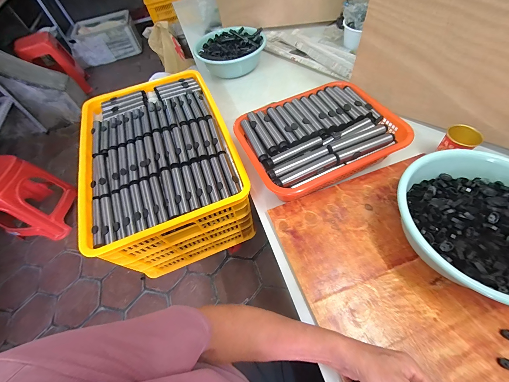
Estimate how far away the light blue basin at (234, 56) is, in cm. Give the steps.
Edge pixels: (194, 47), (264, 47)
True span ≈ 30.0 cm
Span in the image = 264 − 194 = 70 px
Focal length ≈ 220 px
Distance from the camera = focal length × true span ÷ span in the image = 220 × 30.0 ÷ 70 = 94.3 cm
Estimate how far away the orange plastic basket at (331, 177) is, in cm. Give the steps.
Edge pixels: (262, 182), (408, 124)
True span ≈ 42.4 cm
Span in the image = √((408 − 262)² + (182 − 124)²) = 157 px
Distance from the camera = focal length × true span ÷ span in the image = 220 × 42.4 ÷ 157 = 59.4 cm
